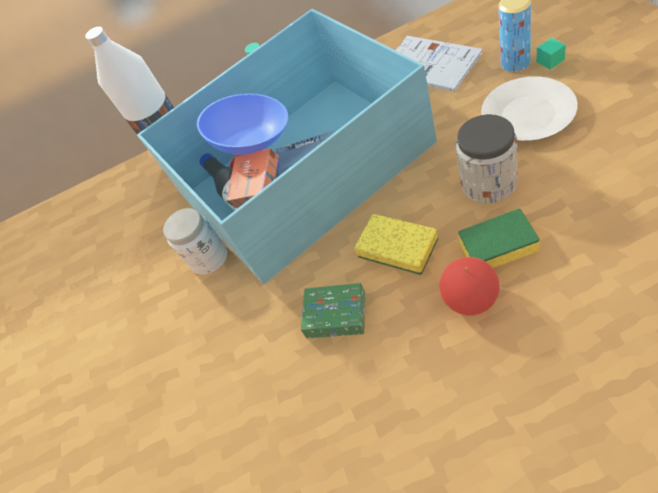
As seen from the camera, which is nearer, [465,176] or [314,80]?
[465,176]

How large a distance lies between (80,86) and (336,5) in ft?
2.159

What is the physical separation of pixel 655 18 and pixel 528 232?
21.65 inches

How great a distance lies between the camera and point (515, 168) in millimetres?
862

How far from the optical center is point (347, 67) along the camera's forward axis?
3.582 feet

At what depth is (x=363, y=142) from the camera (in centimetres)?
89.2

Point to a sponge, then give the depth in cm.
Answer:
[396, 243], 87.7 cm

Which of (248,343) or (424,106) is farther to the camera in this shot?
(424,106)

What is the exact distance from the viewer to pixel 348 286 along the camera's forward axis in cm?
85.4

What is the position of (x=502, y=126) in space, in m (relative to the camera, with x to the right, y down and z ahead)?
(0.257, -0.178, 0.833)

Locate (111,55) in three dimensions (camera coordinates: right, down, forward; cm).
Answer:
(-36.6, -32.1, 94.8)

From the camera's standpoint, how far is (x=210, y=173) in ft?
3.377

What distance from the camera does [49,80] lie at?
1303mm

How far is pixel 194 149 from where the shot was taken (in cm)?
106.3

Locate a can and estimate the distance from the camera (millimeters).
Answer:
[515, 34], 987 millimeters

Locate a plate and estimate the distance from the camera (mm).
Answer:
[533, 106], 991 mm

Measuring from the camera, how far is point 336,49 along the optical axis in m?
1.076

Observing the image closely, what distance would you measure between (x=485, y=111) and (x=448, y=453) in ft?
1.939

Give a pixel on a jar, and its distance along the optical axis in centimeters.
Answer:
(487, 158), 82.0 centimeters

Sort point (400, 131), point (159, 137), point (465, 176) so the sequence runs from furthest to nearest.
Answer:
point (159, 137)
point (400, 131)
point (465, 176)

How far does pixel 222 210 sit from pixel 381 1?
77.5cm
